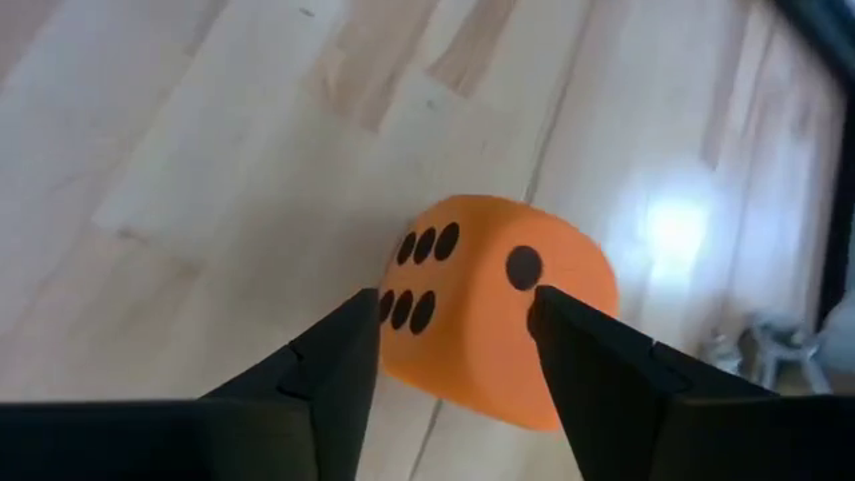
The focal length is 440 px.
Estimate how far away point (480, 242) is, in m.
0.158
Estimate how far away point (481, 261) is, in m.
0.155
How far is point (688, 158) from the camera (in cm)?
34.2
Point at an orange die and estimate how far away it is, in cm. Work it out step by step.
Position in the image: (488, 247)
Endpoints: (453, 401), (539, 210)
Size in the image = √((539 − 453)² + (401 − 210)²) = 209 px
Physical size ≈ 7.7 cm
Distance = focal length × physical size / size in the image = 440 × 7.7 / 209 = 16.2 cm
